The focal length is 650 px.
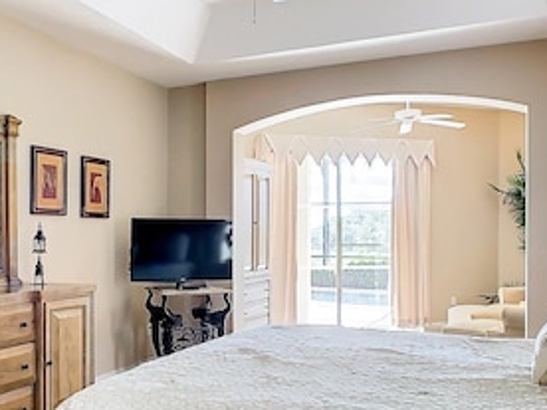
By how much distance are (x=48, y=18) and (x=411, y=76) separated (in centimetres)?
272

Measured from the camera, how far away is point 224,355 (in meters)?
2.44

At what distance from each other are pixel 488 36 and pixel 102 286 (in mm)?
3254

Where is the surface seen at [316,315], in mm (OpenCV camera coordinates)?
(491, 1394, 8292)

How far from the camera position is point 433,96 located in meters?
5.25

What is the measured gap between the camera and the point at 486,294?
27.5ft

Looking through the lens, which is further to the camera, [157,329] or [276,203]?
[276,203]

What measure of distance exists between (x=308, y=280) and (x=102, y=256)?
12.5 feet

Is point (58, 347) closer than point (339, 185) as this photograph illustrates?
Yes

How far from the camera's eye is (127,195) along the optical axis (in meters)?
5.29

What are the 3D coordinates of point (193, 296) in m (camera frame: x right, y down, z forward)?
(-0.71, 0.79, 5.60)

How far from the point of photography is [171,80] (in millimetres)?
5654

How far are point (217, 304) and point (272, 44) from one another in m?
2.17

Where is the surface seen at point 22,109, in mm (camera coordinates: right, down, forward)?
(-1643, -630, 4106)

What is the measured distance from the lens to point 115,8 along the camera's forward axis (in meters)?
4.10

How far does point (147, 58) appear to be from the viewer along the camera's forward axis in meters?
4.95

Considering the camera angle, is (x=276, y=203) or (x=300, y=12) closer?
(x=300, y=12)

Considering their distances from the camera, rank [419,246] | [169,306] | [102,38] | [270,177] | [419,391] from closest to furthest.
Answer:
1. [419,391]
2. [102,38]
3. [169,306]
4. [270,177]
5. [419,246]

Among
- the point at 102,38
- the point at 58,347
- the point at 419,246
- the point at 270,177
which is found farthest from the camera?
the point at 419,246

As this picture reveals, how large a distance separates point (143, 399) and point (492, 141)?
7458mm

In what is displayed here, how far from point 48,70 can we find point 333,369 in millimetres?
3119

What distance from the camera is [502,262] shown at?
836 cm

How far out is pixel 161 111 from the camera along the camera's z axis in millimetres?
5867
